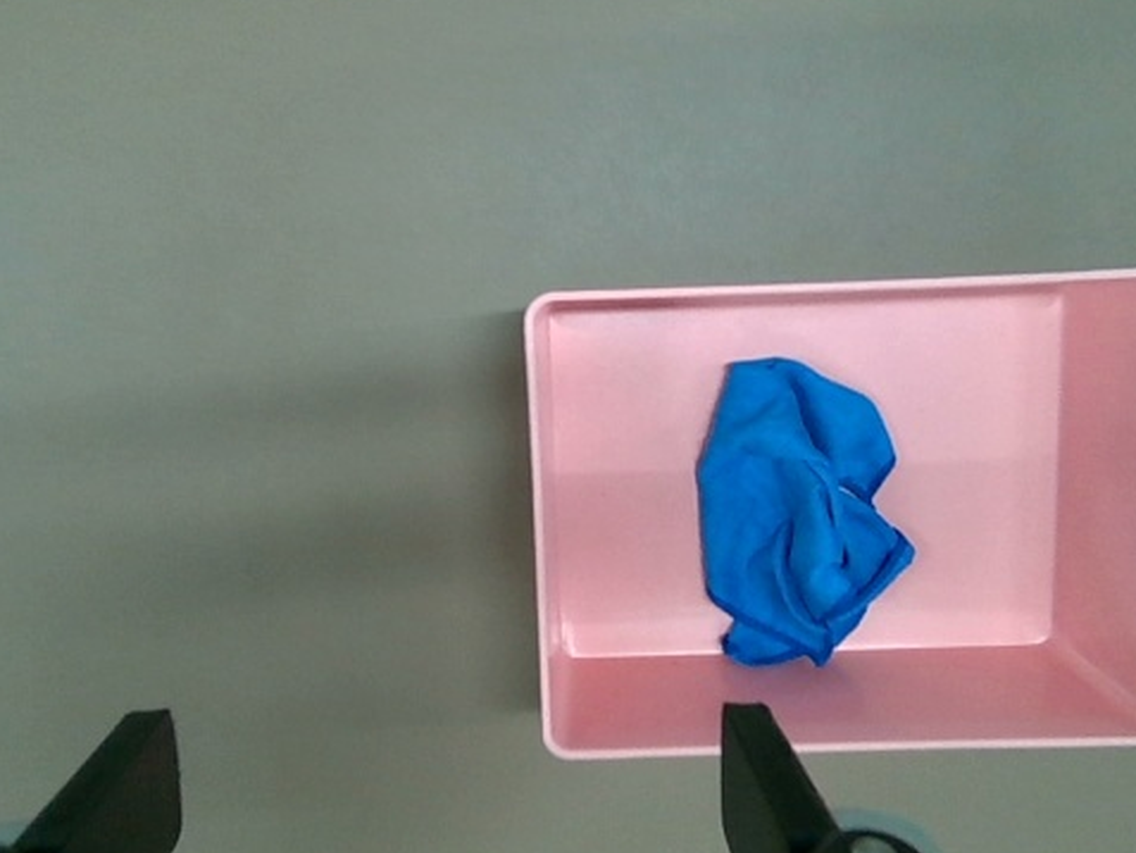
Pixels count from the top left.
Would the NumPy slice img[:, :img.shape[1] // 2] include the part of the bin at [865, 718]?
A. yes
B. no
B
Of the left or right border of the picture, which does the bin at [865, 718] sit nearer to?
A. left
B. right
B
